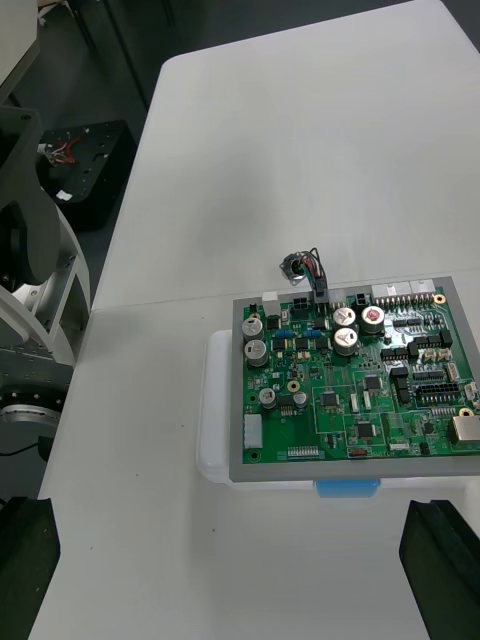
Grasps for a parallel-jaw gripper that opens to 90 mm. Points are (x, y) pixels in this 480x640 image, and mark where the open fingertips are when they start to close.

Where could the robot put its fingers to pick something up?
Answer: [[310, 336], [410, 328]]

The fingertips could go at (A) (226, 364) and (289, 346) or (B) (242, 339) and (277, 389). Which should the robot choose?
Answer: A

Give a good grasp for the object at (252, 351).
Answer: [[235, 364], [280, 348]]

